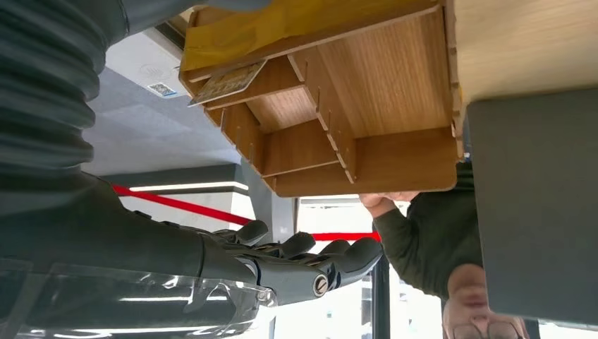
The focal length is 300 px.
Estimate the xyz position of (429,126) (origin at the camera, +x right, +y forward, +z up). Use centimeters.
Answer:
(12.2, 28.0, 4.4)

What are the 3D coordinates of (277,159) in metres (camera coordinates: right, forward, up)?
(-0.021, 0.315, 0.015)

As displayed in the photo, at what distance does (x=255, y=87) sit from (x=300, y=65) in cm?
4.0

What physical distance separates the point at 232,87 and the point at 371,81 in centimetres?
12.1

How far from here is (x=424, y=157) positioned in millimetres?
272

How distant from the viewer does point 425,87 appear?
9.82 inches

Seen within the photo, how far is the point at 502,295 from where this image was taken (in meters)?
0.251

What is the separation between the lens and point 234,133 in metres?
0.285

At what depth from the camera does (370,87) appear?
26.3cm

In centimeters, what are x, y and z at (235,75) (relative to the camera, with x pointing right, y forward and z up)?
(-4.4, 21.5, 6.9)

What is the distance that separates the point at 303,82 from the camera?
22.0 centimetres

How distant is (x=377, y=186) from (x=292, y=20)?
16.0cm

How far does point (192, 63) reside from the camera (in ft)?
0.781

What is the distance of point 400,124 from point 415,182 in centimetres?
5.8

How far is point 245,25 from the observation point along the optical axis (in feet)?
0.735

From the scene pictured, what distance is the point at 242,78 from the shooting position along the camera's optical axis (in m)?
0.207

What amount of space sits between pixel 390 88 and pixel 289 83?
0.093 m

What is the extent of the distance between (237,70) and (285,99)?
77 mm
